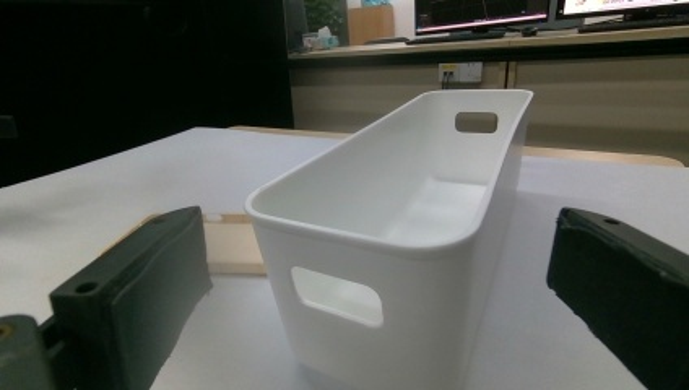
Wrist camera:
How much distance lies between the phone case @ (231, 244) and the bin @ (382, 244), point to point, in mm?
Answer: 218
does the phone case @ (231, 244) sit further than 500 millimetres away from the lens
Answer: no
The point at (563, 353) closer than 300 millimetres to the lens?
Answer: yes
